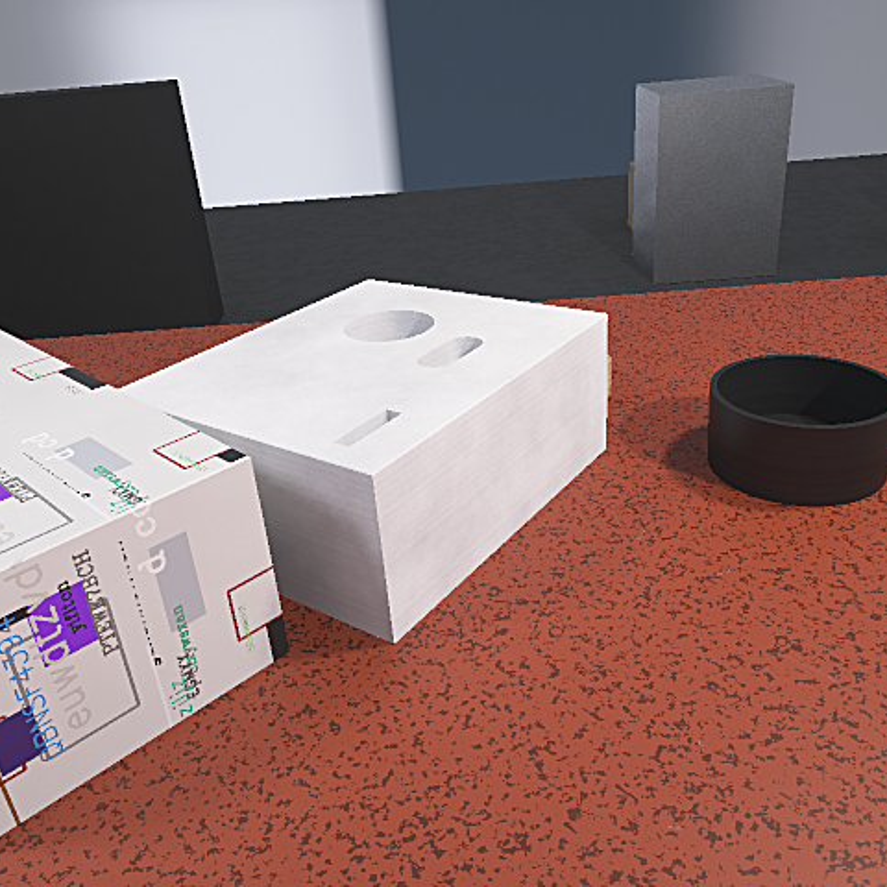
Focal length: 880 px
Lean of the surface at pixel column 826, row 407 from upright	3°
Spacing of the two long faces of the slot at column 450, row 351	1.8 centimetres
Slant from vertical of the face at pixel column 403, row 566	0°
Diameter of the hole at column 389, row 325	4.7 centimetres
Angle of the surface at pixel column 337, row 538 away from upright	0°
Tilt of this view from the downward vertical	63°
